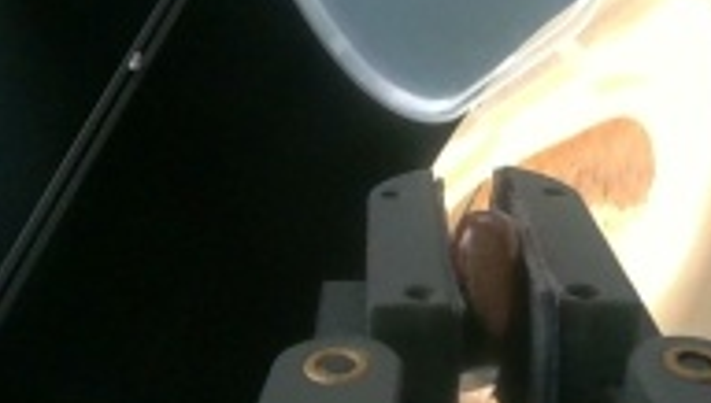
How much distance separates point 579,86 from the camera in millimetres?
247

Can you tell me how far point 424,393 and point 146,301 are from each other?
122.5 cm

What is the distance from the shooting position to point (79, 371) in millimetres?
1201

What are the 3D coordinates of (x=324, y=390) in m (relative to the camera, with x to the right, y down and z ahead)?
(-0.003, 0.016, 0.069)

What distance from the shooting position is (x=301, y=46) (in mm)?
1429

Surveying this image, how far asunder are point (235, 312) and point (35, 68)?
48.8 centimetres

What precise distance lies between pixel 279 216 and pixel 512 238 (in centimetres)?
127.3

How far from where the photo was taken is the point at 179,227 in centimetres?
129.4

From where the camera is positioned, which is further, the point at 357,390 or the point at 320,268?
the point at 320,268

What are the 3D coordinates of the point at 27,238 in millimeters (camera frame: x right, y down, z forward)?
(-479, 54, 1203)

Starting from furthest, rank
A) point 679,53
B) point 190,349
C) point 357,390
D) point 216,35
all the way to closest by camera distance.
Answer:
point 216,35
point 190,349
point 679,53
point 357,390

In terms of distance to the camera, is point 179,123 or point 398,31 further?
point 179,123

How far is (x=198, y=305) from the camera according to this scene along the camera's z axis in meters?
1.285

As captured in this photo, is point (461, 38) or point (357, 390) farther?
point (461, 38)

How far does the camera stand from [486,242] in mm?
94

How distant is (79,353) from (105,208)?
219 millimetres

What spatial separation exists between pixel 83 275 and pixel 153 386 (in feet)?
0.650

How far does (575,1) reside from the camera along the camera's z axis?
0.237 metres

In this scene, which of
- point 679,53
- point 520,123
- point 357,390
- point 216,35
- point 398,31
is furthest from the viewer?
point 216,35

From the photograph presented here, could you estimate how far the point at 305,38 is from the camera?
1.433 meters

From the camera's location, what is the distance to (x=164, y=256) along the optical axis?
1.278 meters

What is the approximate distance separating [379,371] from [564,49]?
0.206 meters

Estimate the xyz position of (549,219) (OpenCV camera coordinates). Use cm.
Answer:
(2.3, 0.2, 9.4)
